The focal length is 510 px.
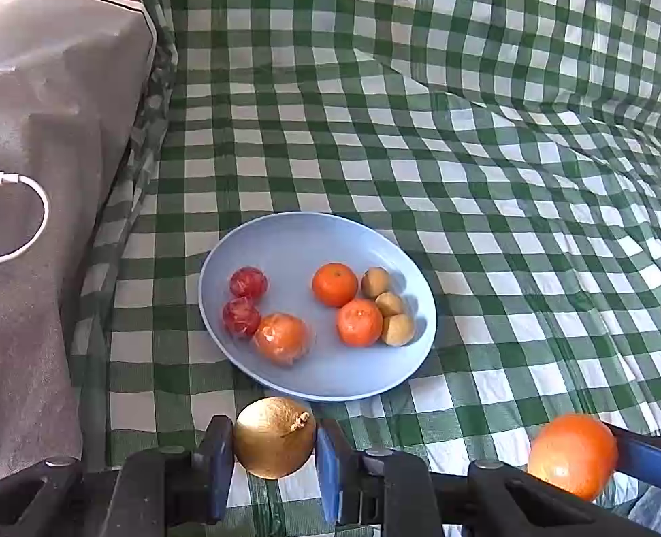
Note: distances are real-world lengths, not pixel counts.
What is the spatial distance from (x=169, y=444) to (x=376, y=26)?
0.622m

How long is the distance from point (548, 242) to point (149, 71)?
50.4cm

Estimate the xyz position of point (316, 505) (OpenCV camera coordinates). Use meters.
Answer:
(-0.007, 0.160, 0.317)

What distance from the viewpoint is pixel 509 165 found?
2.097 feet

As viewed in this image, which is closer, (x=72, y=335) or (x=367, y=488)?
(x=367, y=488)

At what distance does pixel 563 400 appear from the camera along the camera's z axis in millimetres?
407

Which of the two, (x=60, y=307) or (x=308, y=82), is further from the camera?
(x=308, y=82)

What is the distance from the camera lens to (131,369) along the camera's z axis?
34.8 cm

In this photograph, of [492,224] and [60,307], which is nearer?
[60,307]

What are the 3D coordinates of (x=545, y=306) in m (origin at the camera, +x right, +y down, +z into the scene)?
(0.220, 0.035, 0.484)

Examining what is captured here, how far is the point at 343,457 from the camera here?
108 millimetres

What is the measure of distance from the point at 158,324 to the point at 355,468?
316 mm

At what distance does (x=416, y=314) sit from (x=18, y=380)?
30.9 cm

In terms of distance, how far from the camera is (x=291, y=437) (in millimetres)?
128

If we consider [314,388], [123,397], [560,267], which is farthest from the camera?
[560,267]

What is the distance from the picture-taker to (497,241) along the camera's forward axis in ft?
1.775

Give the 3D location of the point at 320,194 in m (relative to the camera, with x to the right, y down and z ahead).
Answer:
(-0.010, -0.079, 0.537)

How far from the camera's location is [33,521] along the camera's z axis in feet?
0.200

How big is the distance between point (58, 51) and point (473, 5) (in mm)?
583

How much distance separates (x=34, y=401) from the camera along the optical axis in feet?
0.787

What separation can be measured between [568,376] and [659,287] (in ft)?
0.756

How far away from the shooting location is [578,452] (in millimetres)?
153

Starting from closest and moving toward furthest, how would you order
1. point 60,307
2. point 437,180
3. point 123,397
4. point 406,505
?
point 406,505
point 60,307
point 123,397
point 437,180
